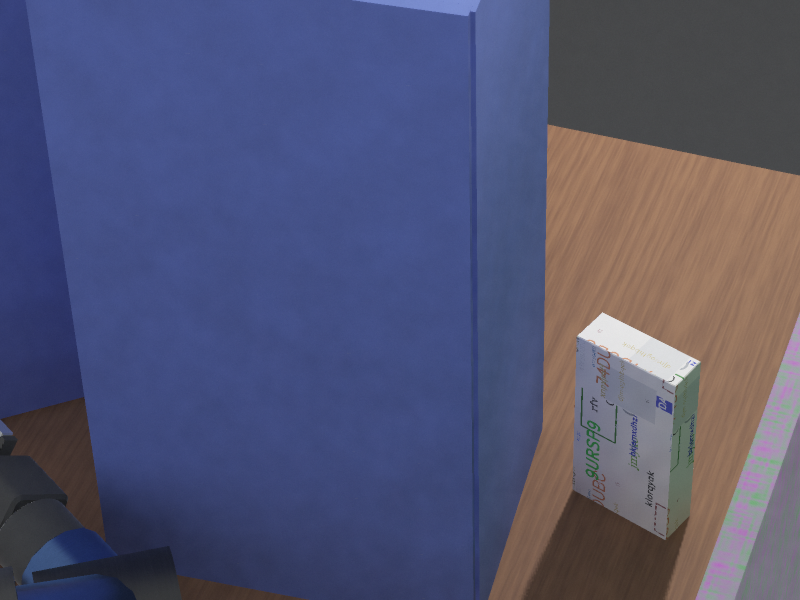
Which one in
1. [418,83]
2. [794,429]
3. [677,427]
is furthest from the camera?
[677,427]

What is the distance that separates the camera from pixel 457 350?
6.231 ft

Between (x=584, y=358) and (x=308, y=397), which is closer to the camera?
(x=308, y=397)

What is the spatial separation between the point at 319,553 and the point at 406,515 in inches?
3.79

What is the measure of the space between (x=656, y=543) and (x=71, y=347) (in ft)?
1.73

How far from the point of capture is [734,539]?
1.46 meters

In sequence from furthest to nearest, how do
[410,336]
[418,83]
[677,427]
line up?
1. [677,427]
2. [410,336]
3. [418,83]

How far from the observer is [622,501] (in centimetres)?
217.8

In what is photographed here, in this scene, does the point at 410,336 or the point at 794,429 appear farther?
the point at 410,336

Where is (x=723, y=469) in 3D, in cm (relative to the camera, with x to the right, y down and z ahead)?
(27.4, 14.3, 222.8)

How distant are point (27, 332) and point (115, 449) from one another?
0.691 feet

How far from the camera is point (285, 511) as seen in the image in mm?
2068

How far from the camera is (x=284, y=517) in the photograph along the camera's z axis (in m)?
2.07

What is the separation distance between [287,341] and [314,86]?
245mm

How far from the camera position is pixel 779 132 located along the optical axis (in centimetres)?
363.6

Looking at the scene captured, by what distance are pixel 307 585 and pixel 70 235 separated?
0.38 m

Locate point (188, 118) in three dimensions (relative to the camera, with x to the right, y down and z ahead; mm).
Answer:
(-146, -125, 1818)

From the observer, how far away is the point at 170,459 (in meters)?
2.06

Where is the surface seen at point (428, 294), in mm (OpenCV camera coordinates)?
(20, -4, 1870)

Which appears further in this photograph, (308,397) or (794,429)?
(308,397)

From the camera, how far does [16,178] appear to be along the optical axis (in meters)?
2.13

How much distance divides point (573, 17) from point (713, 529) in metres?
1.77

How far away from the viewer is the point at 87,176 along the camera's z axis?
1880 millimetres
